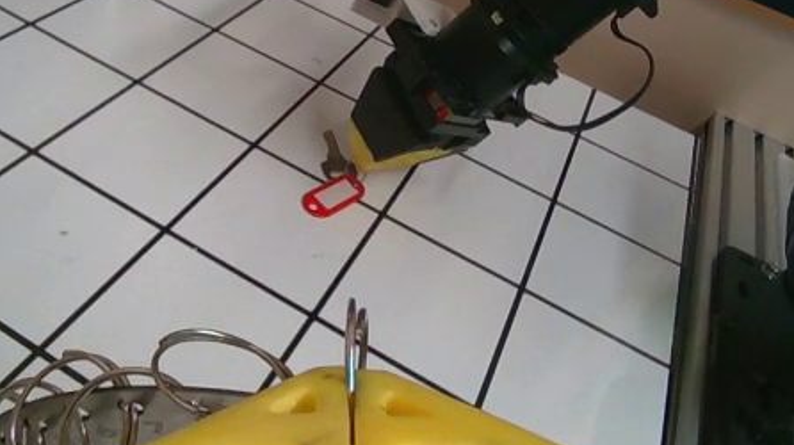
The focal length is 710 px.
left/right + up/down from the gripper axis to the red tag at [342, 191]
1 mm to the right / 162 mm down.

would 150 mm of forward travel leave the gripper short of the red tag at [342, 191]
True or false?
True.

